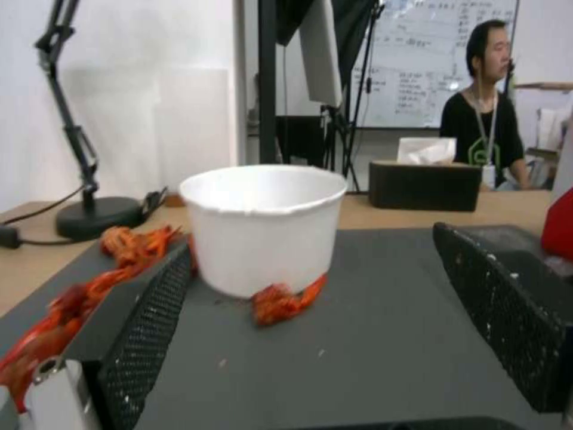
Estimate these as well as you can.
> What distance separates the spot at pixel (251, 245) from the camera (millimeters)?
304
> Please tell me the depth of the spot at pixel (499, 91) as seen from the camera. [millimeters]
1701
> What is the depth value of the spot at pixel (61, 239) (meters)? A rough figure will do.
0.51
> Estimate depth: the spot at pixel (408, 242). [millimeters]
490
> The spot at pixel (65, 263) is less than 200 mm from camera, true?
Nope
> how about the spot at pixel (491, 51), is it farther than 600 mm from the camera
Yep
